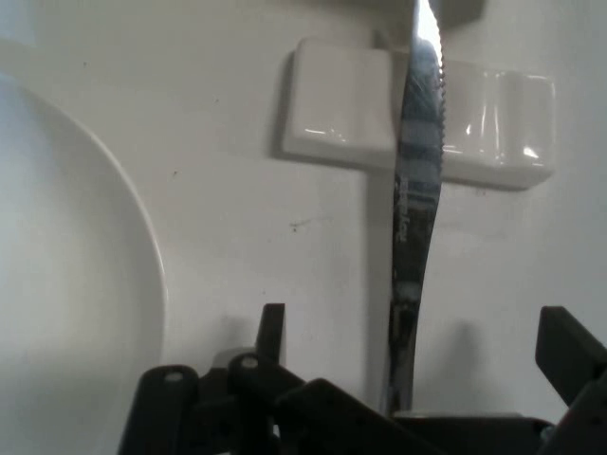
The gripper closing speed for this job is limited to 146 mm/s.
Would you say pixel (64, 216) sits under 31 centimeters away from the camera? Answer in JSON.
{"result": true}
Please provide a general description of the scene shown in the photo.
A metal table knife with a serrated edge rests across a glossy white holder on a white surface. Part of a round white plate is visible on the left. Black gripper parts appear along the bottom of the view.
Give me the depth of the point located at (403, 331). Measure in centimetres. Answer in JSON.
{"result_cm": 21.0}
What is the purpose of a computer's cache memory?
Cache memory stores frequently used data so that the processor can access it quickly.
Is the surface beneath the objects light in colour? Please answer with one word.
Yes
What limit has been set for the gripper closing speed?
146 mm/s
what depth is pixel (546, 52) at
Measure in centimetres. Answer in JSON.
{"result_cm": 24.3}
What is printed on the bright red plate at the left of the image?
The plate is white, with no visible print.
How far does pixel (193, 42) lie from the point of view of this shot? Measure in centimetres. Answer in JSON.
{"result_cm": 22.9}
